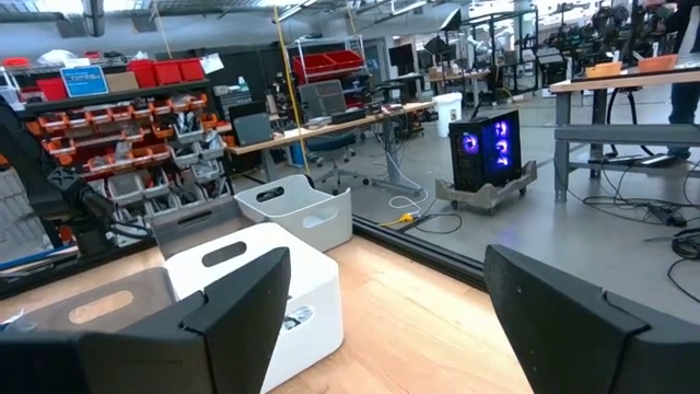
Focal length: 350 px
Operator: In gripper-forward terms, how far away is the white bin @ (312, 212) from the tips (mm)? Digits only.
Robot: 382
Operator: Should the TCP slide left or right to align with the white bin @ (312, 212)?
Robot: left
